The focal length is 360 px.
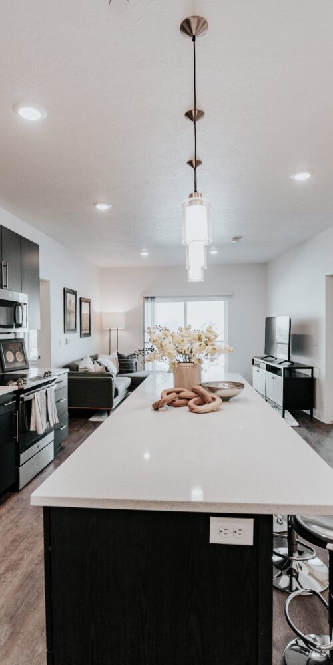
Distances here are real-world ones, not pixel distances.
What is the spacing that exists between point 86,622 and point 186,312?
7126 mm

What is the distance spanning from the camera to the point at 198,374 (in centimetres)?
230

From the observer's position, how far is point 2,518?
102 inches

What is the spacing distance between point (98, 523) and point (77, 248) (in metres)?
5.36

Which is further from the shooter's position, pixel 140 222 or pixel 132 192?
pixel 140 222

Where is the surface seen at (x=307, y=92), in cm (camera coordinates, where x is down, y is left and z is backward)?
(-134, -79, -201)

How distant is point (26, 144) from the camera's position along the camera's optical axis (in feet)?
8.27

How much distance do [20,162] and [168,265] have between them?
5.04 meters

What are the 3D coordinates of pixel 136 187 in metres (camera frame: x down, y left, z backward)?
(-1.35, 0.28, -3.37)

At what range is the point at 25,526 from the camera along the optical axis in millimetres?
2488

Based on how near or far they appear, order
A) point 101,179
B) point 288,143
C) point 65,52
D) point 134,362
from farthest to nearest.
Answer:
point 134,362
point 101,179
point 288,143
point 65,52

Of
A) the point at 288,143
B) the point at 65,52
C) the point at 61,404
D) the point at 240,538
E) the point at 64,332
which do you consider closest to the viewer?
the point at 240,538

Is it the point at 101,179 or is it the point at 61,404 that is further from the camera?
the point at 61,404

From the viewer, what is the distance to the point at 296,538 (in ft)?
5.97

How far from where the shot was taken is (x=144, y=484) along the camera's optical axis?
42.2 inches

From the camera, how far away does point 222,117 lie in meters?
2.23

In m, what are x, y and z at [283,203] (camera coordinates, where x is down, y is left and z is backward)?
(-1.37, -1.24, -3.82)

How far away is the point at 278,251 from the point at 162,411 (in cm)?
508

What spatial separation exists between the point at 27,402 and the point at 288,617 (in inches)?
92.8

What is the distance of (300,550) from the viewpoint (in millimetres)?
2229

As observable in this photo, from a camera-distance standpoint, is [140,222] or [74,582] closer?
[74,582]

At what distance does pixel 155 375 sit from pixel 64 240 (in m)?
2.84

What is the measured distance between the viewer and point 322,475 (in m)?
1.13
